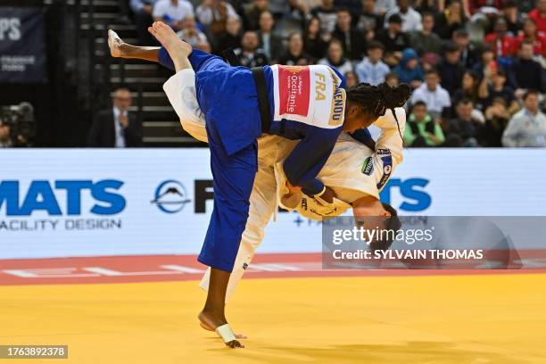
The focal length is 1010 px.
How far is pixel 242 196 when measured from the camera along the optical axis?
4891 millimetres

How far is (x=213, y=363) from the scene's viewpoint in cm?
439

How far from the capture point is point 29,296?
6633 millimetres

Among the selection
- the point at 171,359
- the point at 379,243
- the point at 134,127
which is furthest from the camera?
the point at 134,127

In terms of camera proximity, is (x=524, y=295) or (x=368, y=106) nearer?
(x=368, y=106)

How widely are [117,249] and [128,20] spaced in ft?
17.1

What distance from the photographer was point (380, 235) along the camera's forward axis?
605 cm

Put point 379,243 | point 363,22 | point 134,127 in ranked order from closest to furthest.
point 379,243 < point 134,127 < point 363,22

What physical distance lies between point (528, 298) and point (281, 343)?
2353mm

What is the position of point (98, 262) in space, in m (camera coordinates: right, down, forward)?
(-1.51, 0.70, 8.73)

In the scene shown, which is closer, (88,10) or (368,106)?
(368,106)

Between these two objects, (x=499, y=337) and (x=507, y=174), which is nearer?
(x=499, y=337)

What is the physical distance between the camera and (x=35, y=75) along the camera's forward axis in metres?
12.7

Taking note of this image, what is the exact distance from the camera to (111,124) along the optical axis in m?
10.9

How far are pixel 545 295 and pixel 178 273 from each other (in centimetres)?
290

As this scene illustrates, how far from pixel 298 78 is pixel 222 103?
0.40m

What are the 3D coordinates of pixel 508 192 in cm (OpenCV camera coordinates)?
(234, 10, 1000)

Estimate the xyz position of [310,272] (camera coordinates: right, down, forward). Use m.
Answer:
(0.30, 0.74, 8.18)

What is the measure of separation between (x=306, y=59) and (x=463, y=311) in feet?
22.5

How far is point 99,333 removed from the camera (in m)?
5.17

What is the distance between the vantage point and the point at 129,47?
18.9ft

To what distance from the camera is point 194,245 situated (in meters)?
9.24

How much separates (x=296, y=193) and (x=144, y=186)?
4106 millimetres
